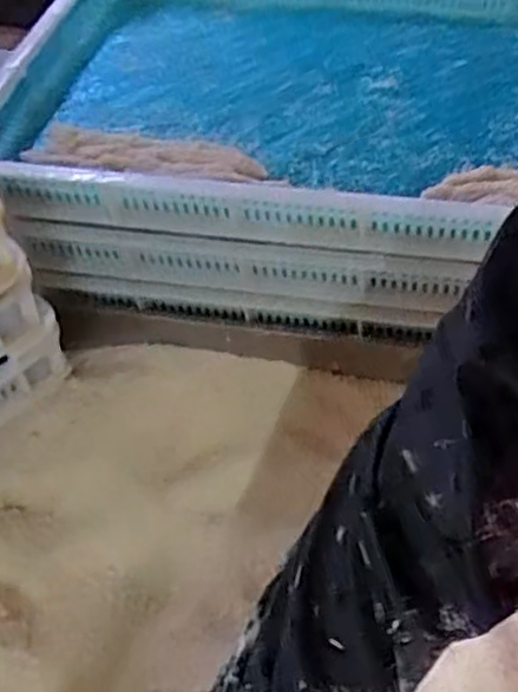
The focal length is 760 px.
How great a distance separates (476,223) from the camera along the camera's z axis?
0.544 meters

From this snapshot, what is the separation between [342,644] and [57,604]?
309 millimetres

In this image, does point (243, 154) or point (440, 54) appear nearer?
point (243, 154)

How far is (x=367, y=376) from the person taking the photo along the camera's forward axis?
0.669 m

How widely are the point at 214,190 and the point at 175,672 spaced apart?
0.348 meters

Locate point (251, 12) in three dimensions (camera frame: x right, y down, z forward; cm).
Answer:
(-0.7, -34.9, 81.0)

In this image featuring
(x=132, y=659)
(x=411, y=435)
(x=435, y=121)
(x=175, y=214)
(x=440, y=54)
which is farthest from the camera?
(x=440, y=54)

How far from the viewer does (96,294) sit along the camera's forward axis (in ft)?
2.276

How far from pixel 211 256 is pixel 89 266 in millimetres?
118

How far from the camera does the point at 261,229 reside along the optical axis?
1.955 feet

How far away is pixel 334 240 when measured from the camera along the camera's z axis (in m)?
0.587

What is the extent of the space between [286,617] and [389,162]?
0.400 meters

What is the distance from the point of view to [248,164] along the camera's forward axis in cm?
62.2

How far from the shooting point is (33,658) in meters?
0.531

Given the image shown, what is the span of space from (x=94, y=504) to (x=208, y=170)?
0.291 metres

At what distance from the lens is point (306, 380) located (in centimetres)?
66.0

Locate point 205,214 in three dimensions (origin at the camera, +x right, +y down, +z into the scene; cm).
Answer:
(-4.0, -10.1, 59.4)

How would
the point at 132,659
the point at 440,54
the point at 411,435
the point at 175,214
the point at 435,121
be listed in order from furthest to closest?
1. the point at 440,54
2. the point at 435,121
3. the point at 175,214
4. the point at 132,659
5. the point at 411,435

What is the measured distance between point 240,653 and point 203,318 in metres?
0.363

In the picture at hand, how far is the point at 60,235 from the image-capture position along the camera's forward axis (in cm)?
64.1

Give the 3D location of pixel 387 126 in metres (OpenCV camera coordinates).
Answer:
(0.113, -0.191, 0.665)

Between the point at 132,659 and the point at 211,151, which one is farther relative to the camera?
the point at 211,151
